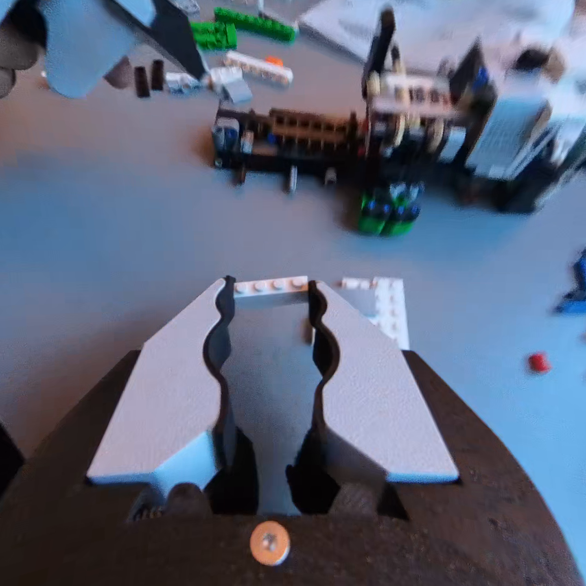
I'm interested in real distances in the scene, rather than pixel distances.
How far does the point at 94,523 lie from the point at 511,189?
0.253m

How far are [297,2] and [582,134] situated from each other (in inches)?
10.83

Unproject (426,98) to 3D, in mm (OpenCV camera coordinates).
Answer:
(71, -104, 192)

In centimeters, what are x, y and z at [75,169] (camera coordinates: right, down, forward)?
(-13.9, -7.7, 20.6)

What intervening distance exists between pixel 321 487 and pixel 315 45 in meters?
0.330

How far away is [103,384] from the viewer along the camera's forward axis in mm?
78

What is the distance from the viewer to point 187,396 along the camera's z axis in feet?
0.248

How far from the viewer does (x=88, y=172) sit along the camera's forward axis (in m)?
0.206

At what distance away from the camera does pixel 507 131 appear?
7.05 inches

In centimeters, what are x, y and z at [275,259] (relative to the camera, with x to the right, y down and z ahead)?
(-1.1, -1.8, 19.0)

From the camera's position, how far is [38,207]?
7.47 inches

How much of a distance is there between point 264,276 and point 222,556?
0.485 ft

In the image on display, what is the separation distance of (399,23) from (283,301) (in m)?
0.307

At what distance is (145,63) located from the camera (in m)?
0.262

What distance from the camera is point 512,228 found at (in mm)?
219

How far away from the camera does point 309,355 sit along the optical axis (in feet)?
0.541

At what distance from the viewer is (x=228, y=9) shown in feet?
1.010

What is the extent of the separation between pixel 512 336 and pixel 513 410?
0.040m
